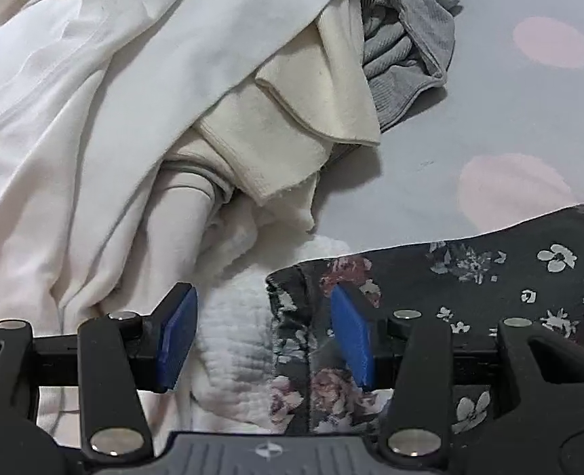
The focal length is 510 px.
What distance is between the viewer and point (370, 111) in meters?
0.277

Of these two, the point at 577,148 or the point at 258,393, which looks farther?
the point at 577,148

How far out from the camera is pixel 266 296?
0.226 m

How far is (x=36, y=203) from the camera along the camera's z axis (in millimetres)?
178

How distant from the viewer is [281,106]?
0.255 metres

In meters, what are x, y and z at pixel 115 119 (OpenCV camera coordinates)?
(-0.073, -0.048, 0.198)

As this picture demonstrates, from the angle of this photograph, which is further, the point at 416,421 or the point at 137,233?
the point at 137,233

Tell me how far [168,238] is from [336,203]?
0.389ft

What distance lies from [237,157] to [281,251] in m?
0.057

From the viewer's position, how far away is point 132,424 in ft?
0.226

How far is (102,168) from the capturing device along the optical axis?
0.618 feet

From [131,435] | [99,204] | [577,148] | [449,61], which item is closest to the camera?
[131,435]

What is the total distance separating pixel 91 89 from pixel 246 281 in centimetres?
10.9

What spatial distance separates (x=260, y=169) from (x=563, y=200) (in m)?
0.169

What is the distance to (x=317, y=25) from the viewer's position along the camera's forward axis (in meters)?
0.288

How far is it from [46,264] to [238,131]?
9.8cm

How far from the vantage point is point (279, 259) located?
24.4cm

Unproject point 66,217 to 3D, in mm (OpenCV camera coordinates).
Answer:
(-85, -6, 179)

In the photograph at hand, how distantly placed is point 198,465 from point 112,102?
0.586ft

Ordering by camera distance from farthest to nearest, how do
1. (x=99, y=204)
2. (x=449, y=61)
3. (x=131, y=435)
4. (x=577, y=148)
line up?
(x=449, y=61), (x=577, y=148), (x=99, y=204), (x=131, y=435)

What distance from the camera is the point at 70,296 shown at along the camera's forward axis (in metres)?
0.180

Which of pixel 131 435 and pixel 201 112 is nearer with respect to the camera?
pixel 131 435

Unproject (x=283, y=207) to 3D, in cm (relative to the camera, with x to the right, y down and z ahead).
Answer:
(-0.4, -1.4, 23.8)
